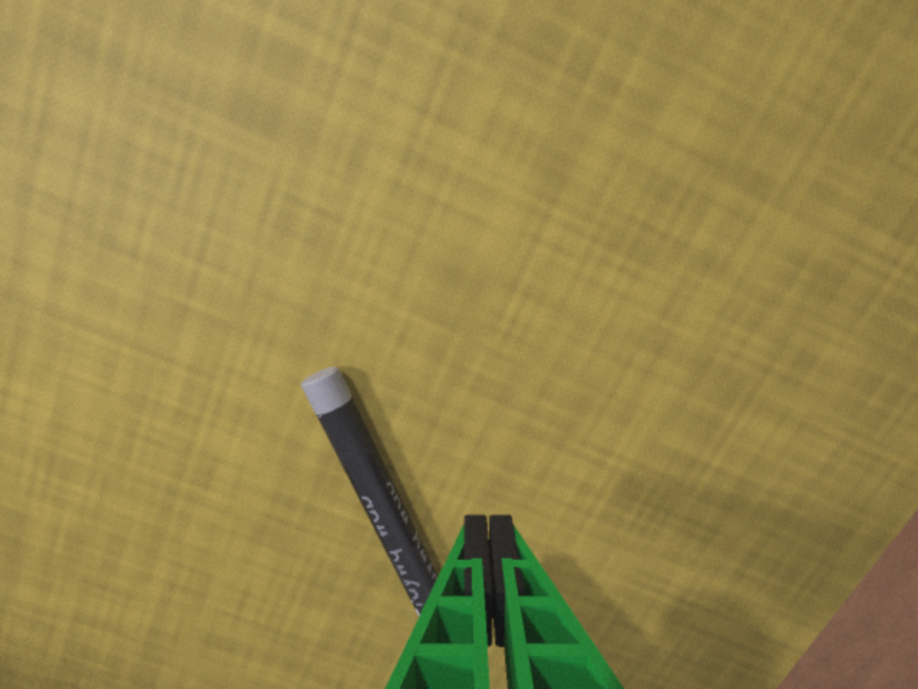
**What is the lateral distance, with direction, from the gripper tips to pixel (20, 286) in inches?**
Left 7 inches

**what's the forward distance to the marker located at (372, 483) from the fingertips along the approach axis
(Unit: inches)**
Approximately 2 inches

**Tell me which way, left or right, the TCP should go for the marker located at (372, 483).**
Left

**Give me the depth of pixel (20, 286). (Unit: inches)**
Approximately 7 inches

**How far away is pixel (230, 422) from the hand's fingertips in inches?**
Approximately 5 inches

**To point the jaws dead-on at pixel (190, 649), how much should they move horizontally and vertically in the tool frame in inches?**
Left 5 inches; down 4 inches

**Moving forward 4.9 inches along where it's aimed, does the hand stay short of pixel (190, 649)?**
No

